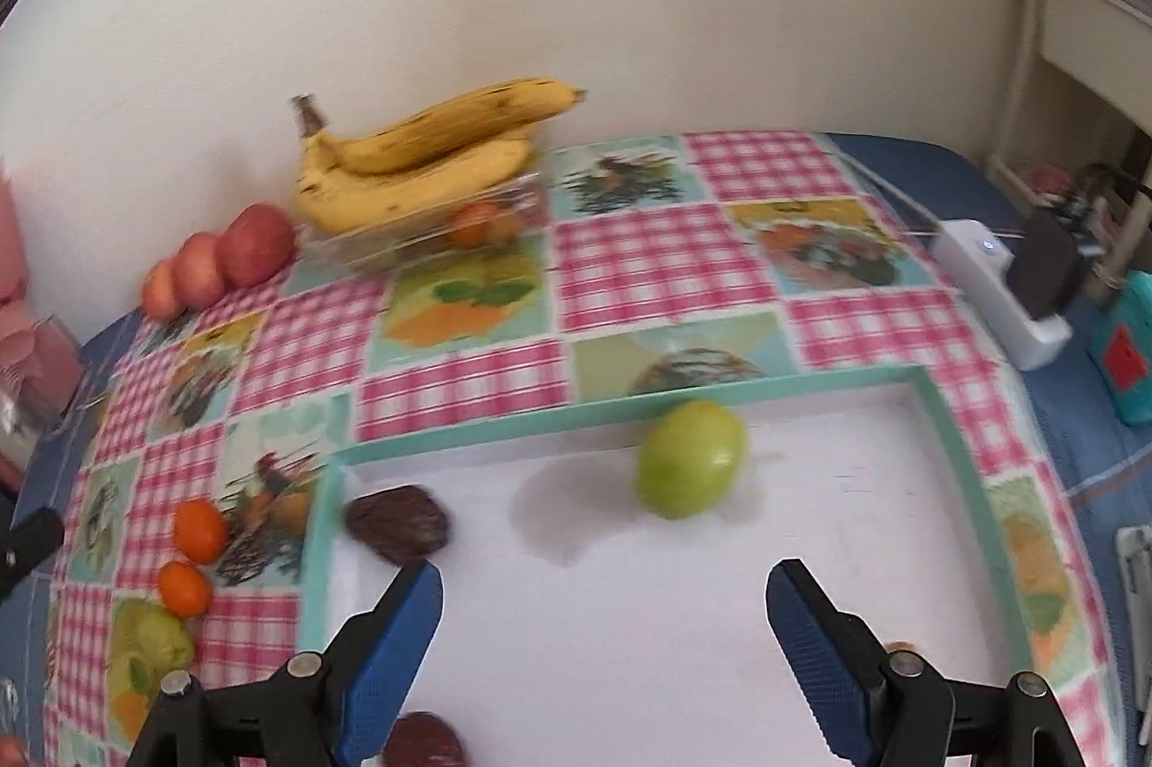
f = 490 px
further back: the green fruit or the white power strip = the white power strip
